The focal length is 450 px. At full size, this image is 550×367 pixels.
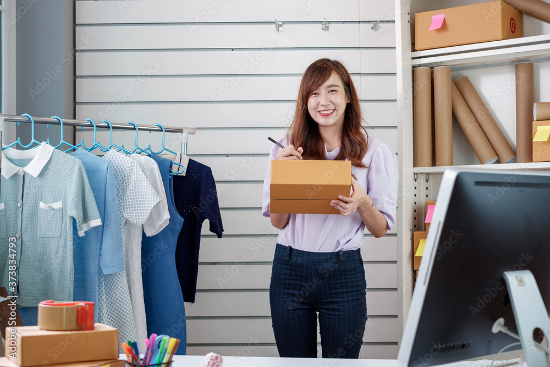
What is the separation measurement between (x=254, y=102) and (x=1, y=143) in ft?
5.21

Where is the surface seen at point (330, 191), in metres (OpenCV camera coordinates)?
(0.18, 0.03, 1.50)

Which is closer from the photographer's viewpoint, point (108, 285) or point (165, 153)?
point (108, 285)

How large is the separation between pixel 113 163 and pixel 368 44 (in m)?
1.80

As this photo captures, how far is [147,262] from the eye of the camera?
82.4 inches

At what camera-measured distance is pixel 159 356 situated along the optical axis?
84cm

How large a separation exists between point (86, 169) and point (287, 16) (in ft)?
5.53

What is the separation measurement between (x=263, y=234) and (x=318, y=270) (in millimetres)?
1262

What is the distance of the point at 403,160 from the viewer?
6.99ft

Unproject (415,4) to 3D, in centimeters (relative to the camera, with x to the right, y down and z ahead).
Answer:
(71, -91, 229)

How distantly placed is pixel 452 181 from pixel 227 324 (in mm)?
2463

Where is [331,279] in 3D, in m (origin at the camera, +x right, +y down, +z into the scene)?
(0.21, 0.36, 1.69)

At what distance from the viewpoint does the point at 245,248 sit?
2922 mm

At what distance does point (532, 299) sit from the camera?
2.70ft

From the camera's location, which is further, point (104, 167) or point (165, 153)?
point (165, 153)

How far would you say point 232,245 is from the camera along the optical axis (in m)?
2.92

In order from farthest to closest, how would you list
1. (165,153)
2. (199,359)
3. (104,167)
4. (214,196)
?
(165,153) → (214,196) → (104,167) → (199,359)

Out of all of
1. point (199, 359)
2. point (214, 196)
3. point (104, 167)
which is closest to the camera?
point (199, 359)

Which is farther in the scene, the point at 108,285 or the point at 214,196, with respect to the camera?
the point at 214,196

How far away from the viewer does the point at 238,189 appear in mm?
2916

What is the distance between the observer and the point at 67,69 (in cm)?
285

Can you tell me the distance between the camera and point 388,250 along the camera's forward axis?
9.49 feet

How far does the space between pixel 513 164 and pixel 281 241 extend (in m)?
1.11
